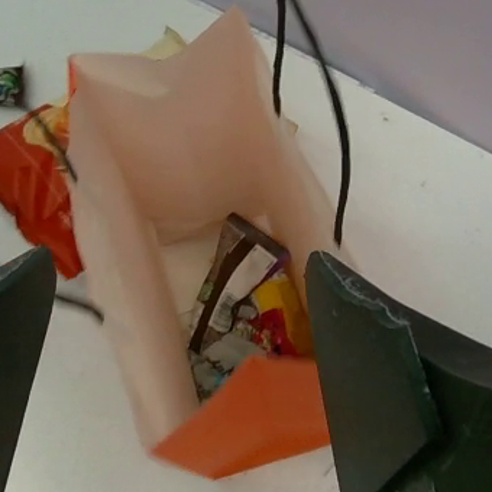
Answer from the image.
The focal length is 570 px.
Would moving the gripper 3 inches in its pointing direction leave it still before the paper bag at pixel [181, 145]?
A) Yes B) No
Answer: A
